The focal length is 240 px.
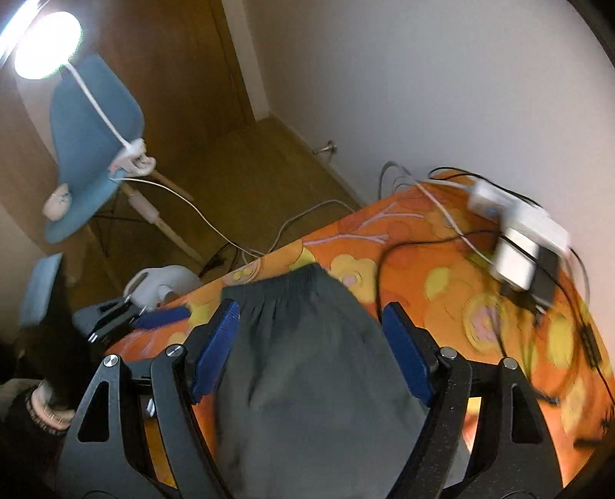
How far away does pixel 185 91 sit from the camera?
3.259 feet

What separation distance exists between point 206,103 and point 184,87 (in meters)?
0.175

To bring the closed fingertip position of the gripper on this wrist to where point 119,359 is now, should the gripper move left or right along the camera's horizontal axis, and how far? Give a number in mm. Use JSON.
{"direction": "left", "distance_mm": 72}

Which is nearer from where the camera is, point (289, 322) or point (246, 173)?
point (289, 322)

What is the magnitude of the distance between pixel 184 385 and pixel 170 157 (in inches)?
60.57

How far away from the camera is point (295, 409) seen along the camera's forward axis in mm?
165

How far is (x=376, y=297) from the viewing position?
233mm

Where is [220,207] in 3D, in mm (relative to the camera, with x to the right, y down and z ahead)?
(-335, -141, 878)

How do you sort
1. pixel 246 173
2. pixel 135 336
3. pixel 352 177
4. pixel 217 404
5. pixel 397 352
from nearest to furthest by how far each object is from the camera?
1. pixel 397 352
2. pixel 217 404
3. pixel 135 336
4. pixel 352 177
5. pixel 246 173

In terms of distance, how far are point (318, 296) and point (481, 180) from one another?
0.251 metres

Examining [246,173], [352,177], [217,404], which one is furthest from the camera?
[246,173]

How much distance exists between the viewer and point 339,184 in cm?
83.5

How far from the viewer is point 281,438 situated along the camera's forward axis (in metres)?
0.150

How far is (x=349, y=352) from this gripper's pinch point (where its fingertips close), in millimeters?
95

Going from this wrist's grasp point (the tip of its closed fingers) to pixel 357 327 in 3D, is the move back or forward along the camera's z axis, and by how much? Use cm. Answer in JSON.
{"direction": "forward", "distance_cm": 7.6}

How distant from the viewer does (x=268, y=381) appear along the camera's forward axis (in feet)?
0.599

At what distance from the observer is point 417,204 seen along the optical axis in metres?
0.301

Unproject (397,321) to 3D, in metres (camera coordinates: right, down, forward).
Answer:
(0.039, 0.033, 0.092)

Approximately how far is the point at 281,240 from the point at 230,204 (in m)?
0.303

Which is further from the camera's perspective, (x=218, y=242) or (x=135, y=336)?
(x=218, y=242)

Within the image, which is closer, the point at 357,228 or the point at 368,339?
the point at 368,339

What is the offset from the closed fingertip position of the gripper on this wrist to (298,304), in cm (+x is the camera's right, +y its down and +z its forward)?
(-0.8, 2.4, 10.0)

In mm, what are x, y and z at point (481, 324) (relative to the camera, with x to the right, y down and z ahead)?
(180, 82, 183)

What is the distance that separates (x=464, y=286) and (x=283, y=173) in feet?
2.740

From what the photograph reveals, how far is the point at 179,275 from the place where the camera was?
1.649 ft

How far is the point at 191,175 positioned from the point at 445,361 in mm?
1251

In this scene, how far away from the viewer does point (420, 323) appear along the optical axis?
8.06 inches
